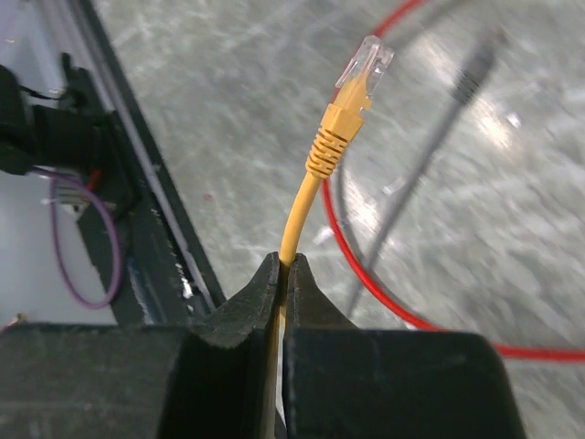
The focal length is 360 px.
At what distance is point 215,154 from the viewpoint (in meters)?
0.328

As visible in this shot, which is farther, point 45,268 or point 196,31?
point 45,268

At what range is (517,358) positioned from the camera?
20.5 cm

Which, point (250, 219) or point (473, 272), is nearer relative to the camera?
point (473, 272)

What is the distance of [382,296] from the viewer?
242mm

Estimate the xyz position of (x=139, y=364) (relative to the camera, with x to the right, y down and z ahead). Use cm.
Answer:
(-1.4, 1.3, 3.2)

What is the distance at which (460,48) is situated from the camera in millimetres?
224

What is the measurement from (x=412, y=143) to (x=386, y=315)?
0.386 feet

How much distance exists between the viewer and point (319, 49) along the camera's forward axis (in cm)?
27.5

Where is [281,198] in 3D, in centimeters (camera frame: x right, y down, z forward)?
(-1.4, -1.6, 29.0)

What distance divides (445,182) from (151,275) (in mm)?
293

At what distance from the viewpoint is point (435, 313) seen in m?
0.228

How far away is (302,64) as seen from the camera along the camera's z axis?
0.927 ft

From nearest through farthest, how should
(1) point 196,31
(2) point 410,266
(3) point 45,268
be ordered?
(2) point 410,266 < (1) point 196,31 < (3) point 45,268

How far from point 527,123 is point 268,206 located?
0.187 meters

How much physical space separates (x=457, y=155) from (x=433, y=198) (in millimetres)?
30

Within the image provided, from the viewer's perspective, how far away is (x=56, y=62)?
47.3 cm
